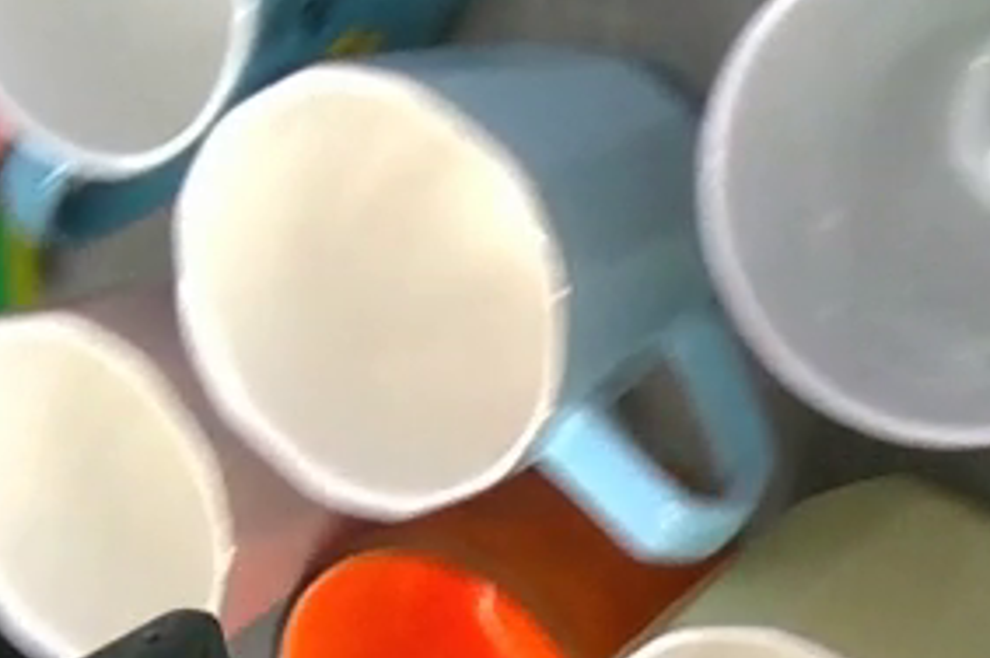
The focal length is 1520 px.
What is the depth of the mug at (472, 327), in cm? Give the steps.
True size ≈ 7.7 cm
Endpoints: (441, 50), (490, 484)
Size in the image = sqrt((490 - 441)^2 + (484 - 50)^2) = 437 px
Depth = focal length * true size / size in the image = 1520 * 7.7 / 437 = 26.8 cm
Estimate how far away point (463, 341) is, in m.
0.27
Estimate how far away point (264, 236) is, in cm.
27.8
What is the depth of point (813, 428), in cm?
36.9
